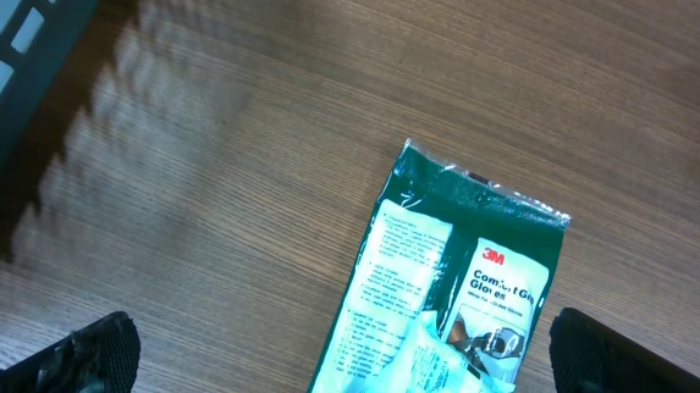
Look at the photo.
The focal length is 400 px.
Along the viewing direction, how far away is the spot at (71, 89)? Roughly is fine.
28 centimetres
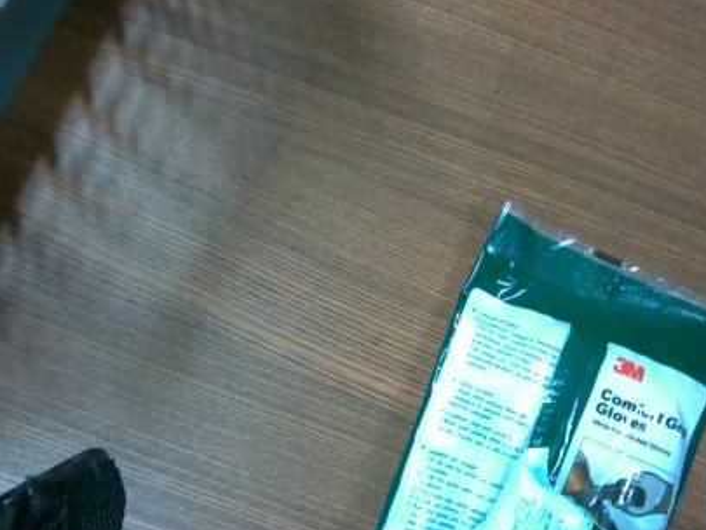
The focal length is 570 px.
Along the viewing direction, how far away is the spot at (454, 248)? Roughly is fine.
28 centimetres
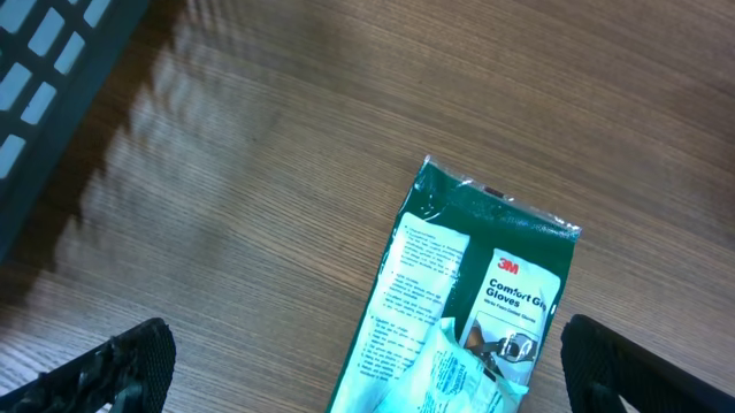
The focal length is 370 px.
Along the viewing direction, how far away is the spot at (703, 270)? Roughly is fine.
30 centimetres
